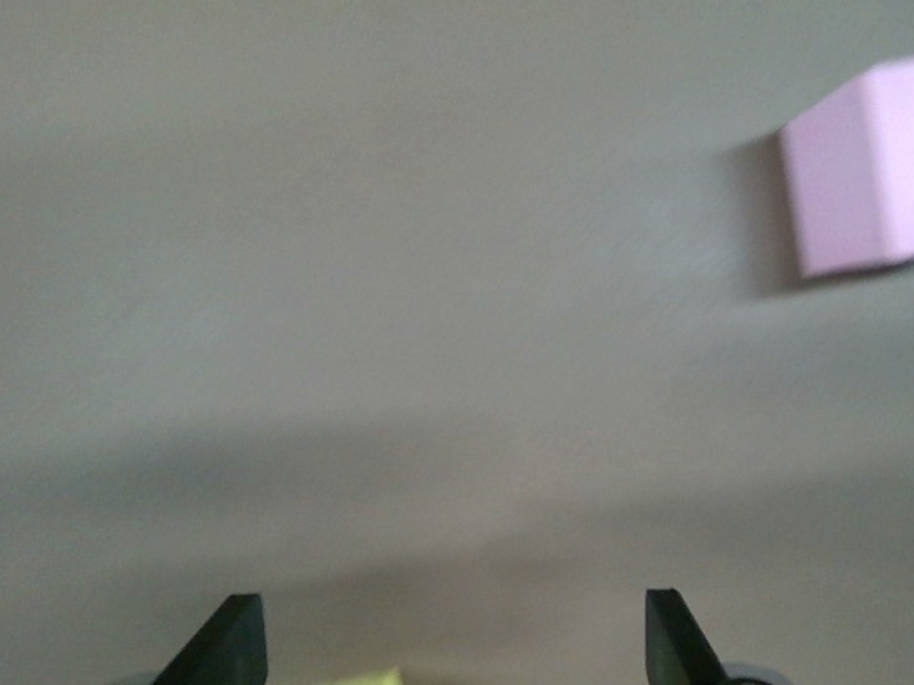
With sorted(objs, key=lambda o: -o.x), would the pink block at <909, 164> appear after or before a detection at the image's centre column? Before
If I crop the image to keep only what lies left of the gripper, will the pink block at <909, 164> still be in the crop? No
